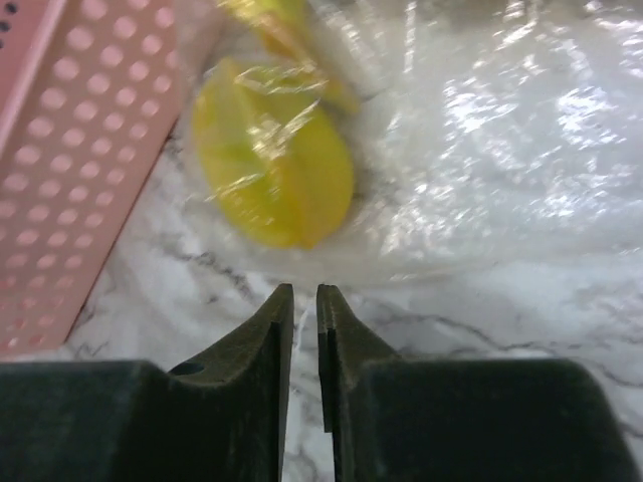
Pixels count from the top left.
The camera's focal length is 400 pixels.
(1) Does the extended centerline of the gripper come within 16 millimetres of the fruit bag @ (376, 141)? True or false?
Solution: False
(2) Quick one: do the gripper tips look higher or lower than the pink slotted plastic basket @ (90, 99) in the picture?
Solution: The gripper tips are lower in the picture.
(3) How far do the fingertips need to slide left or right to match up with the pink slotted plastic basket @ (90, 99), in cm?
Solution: Around 10.5 centimetres left.
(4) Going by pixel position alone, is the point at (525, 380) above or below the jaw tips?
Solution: In the picture, the point at (525, 380) is below the jaw tips.
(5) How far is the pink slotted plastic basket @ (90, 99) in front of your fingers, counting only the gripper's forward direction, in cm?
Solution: Around 9.5 centimetres to go.
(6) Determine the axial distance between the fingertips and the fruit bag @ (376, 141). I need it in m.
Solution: I'd say 0.072 metres.
